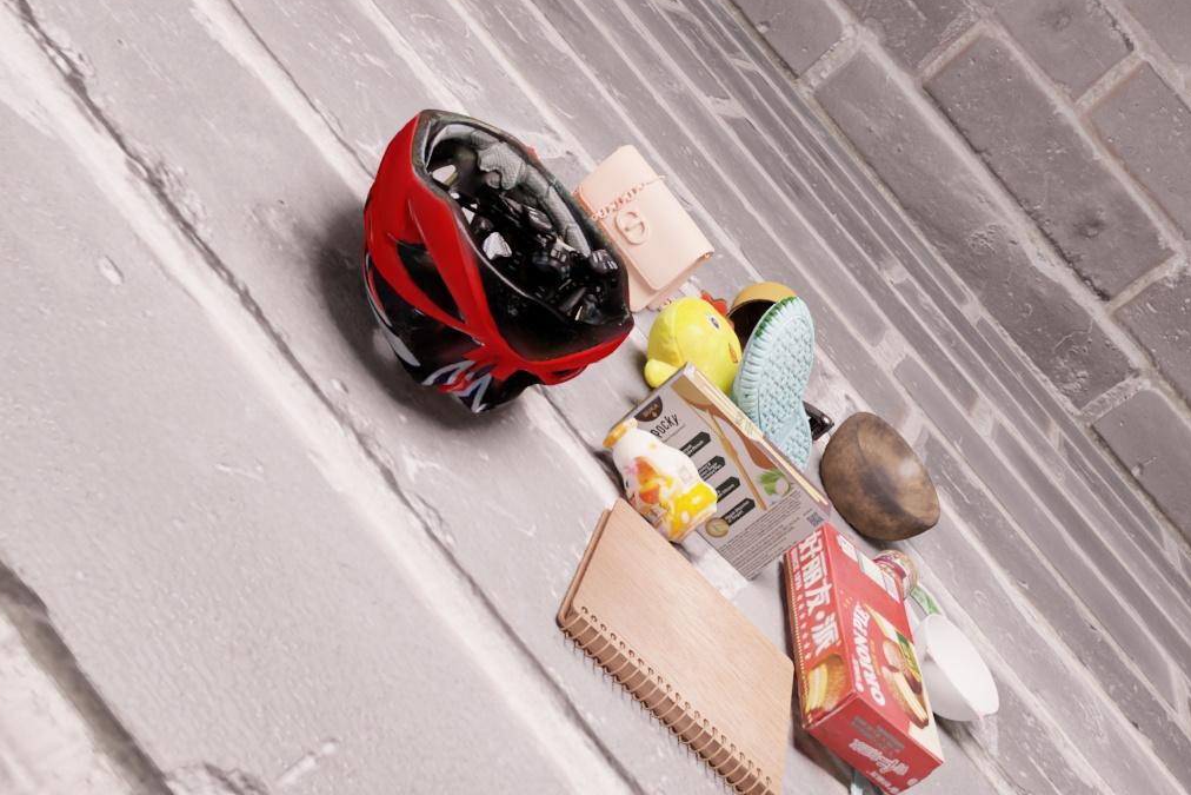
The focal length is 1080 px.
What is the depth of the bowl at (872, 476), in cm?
129.4
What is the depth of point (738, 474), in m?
0.951
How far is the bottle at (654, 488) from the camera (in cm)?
91.9
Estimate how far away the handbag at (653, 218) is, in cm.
124.1
